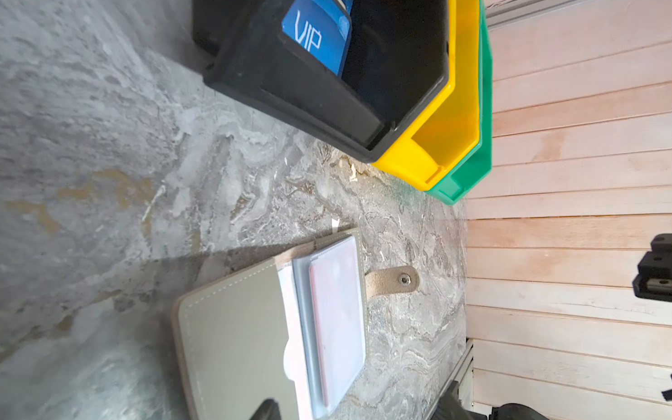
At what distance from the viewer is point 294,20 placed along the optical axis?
0.167 m

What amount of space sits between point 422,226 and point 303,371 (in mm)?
269

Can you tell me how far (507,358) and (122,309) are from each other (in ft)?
2.635

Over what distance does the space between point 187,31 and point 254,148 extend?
0.167 feet

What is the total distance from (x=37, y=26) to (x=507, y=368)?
0.860 metres

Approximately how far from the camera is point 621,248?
581 mm

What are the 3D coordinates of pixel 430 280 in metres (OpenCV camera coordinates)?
(0.133, 0.093, 0.413)

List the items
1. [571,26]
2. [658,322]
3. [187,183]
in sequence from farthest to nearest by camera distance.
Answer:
[571,26] > [658,322] > [187,183]

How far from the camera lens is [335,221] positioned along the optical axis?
22.2 centimetres

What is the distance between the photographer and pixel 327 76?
13.9 cm

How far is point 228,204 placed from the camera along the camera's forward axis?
14.7 centimetres

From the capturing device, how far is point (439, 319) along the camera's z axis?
45.4 cm

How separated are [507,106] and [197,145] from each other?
788 mm

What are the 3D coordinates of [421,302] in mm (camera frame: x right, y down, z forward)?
(113, 114, 382)

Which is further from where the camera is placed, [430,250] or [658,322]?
[658,322]

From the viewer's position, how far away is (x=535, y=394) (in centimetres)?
63.9

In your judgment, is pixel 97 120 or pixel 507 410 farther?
pixel 507 410

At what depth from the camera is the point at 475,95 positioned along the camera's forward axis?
0.283m

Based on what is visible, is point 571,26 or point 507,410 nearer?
point 507,410

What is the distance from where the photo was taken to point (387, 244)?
295mm

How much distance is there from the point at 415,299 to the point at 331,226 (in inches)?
7.83

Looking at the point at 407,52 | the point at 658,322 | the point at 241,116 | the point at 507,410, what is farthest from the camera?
the point at 658,322

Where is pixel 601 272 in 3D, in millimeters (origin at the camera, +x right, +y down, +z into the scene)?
(560, 124, 595)
